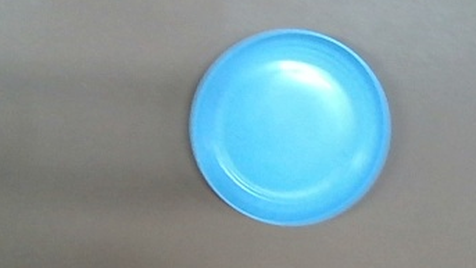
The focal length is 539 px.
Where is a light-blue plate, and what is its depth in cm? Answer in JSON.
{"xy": [290, 125], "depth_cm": 54.7}
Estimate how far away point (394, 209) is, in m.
0.575
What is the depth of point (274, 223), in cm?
56.1
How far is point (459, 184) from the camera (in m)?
0.566
